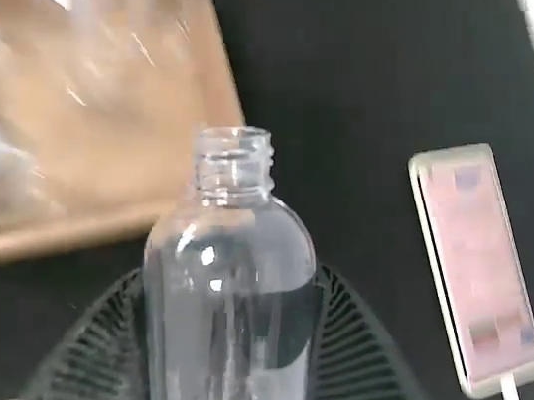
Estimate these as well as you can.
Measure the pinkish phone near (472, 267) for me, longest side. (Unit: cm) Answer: 16.7 cm
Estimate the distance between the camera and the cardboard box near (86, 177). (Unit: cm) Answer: 26.4 cm
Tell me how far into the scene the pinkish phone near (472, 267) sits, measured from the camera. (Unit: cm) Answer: 32.9 cm
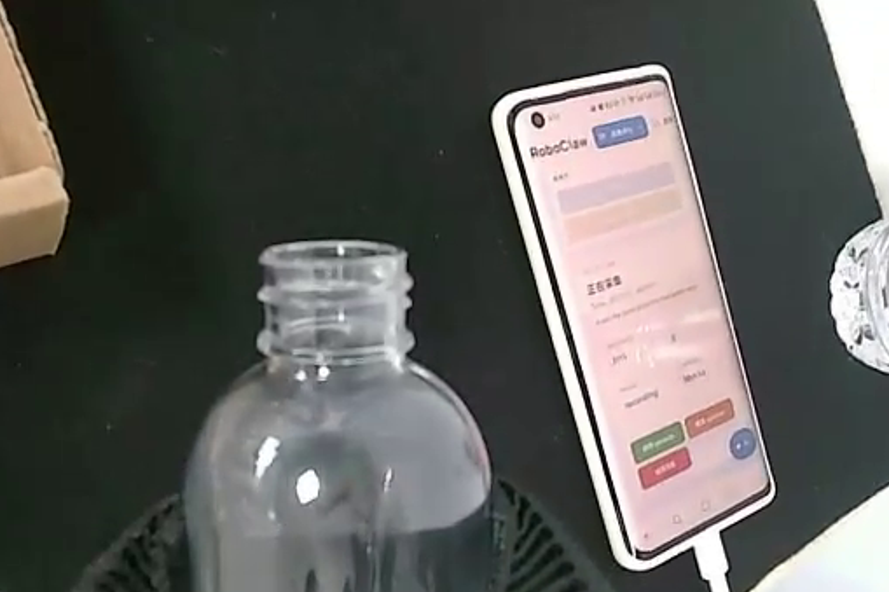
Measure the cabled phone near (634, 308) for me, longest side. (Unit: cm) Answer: 16.1 cm
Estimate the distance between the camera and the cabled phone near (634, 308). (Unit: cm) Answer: 26.8 cm
